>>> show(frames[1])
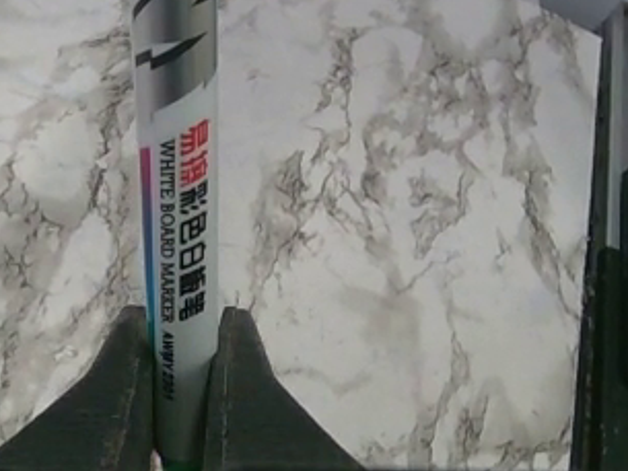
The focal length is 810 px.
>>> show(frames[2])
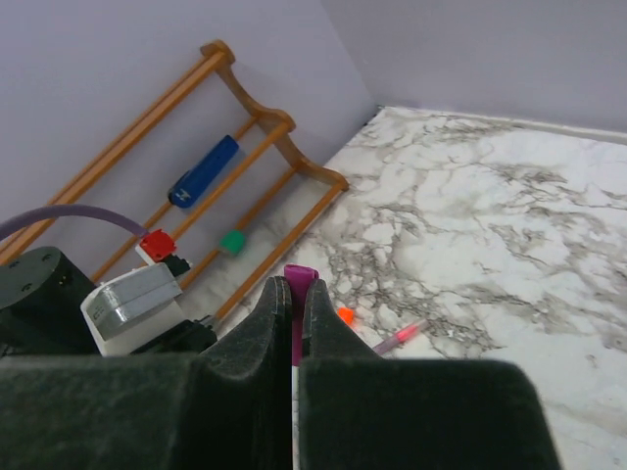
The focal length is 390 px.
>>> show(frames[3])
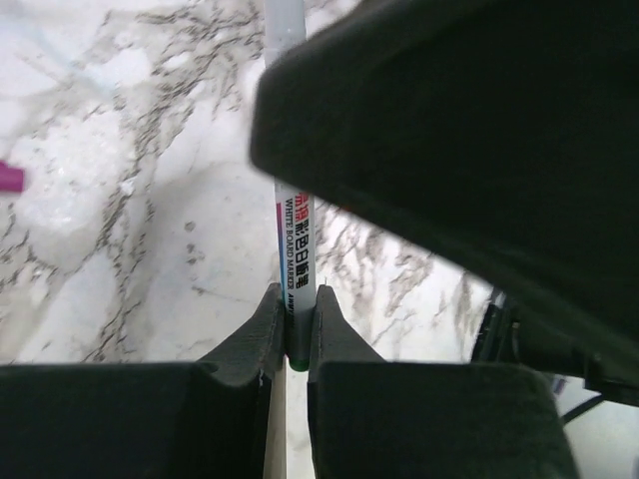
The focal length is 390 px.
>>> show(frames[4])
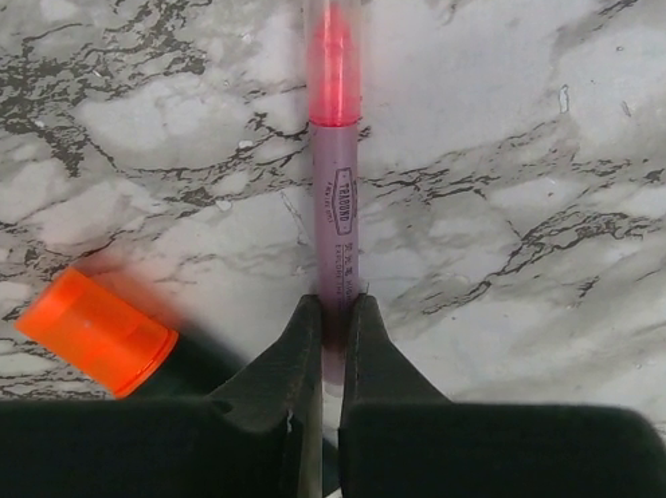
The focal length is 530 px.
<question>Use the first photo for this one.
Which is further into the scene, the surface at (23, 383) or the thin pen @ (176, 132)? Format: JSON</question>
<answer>{"result": "surface at (23, 383)"}</answer>
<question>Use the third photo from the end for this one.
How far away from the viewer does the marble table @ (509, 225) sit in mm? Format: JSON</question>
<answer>{"result_mm": 464}</answer>
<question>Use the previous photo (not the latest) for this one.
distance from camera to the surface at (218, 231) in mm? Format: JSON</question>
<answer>{"result_mm": 228}</answer>
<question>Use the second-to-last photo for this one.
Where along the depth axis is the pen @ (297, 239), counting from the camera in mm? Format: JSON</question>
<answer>{"result_mm": 104}</answer>
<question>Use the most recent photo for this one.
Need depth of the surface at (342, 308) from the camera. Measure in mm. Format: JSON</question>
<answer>{"result_mm": 142}</answer>
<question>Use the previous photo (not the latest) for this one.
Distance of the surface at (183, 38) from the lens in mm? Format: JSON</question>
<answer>{"result_mm": 225}</answer>
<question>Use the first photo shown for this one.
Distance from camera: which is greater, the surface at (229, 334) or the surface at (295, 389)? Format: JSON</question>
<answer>{"result": "surface at (295, 389)"}</answer>
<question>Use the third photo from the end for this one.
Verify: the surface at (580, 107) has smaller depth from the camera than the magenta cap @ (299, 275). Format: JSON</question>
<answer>{"result": false}</answer>
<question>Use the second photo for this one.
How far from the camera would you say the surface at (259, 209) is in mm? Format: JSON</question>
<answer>{"result_mm": 797}</answer>
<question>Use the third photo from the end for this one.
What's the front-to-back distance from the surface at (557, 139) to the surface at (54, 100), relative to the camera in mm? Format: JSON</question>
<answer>{"result_mm": 84}</answer>
